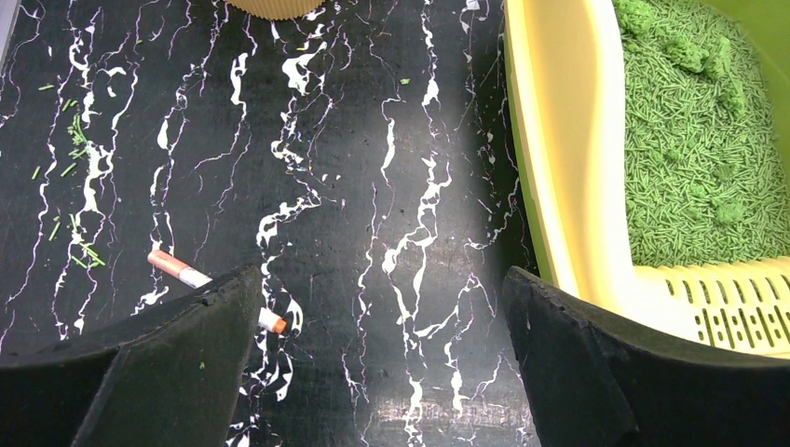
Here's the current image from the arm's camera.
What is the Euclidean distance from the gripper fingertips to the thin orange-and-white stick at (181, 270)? About 237 mm.
